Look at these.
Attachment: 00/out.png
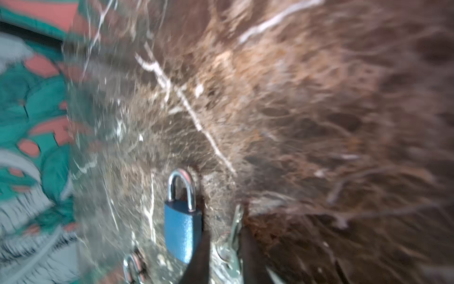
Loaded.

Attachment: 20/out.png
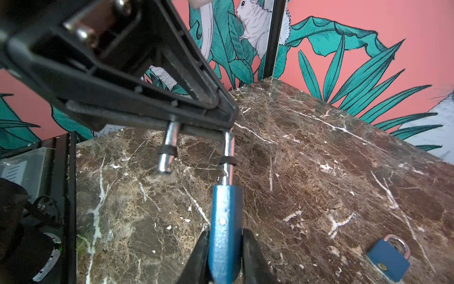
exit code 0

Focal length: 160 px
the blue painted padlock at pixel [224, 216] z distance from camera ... 77 mm
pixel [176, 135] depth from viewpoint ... 80 mm
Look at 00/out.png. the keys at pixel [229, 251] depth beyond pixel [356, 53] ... 45 mm
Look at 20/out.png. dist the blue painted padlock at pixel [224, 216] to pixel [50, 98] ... 87 mm
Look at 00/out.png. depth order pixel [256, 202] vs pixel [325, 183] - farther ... pixel [256, 202]
